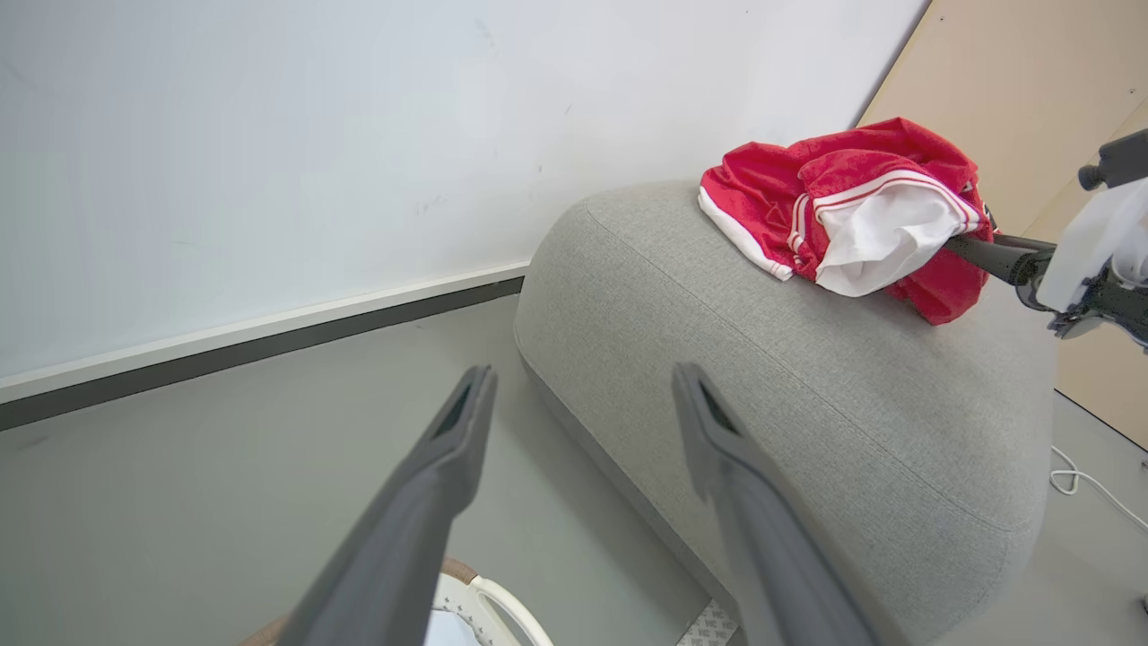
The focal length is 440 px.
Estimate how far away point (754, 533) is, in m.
0.066
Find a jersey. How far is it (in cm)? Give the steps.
Location: (843, 179)
Edge pixels: (720, 164), (988, 242)
Apparent size = √((988 − 720)² + (242 − 164)²) = 279 px
Real size ≈ 26.9 cm
Depth = focal length × real size / apparent size = 440 × 26.9 / 279 = 42.4 cm
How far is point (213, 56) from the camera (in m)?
0.384
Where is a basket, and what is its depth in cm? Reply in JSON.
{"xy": [484, 597], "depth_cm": 35.4}
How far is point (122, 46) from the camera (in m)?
0.341
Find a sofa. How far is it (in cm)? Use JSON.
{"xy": [807, 385], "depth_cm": 36.3}
